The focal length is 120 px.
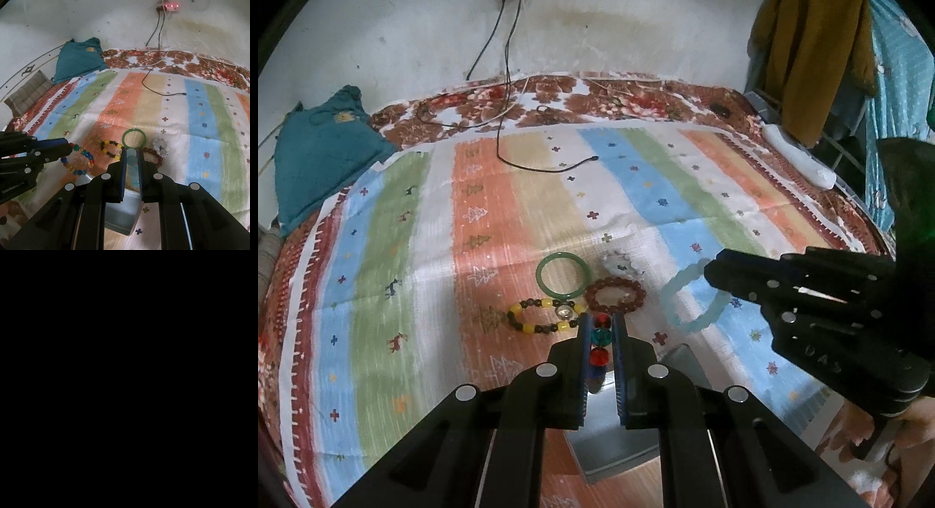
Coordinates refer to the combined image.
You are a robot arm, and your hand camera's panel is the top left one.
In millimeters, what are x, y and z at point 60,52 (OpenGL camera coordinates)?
(-618, 672, -837)

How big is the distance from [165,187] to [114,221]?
22.6 centimetres

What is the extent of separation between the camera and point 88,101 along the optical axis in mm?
501

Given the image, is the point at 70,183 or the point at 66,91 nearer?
the point at 70,183

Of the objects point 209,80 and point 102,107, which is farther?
point 209,80

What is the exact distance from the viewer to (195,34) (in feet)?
1.860

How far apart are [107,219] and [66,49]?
3.968 ft

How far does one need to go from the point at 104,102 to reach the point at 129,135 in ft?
0.647

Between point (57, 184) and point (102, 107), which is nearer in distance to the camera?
point (57, 184)

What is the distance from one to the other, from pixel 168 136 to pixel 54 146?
11.83 inches

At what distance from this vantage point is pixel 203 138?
301mm

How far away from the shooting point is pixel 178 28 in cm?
59.6

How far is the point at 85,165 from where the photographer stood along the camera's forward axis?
29.9cm

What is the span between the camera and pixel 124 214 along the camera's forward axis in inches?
8.12

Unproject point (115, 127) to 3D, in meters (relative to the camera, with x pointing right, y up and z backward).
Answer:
(-0.030, -0.008, -0.387)

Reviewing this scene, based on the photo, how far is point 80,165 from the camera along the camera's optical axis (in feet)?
0.980

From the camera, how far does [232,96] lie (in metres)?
0.420
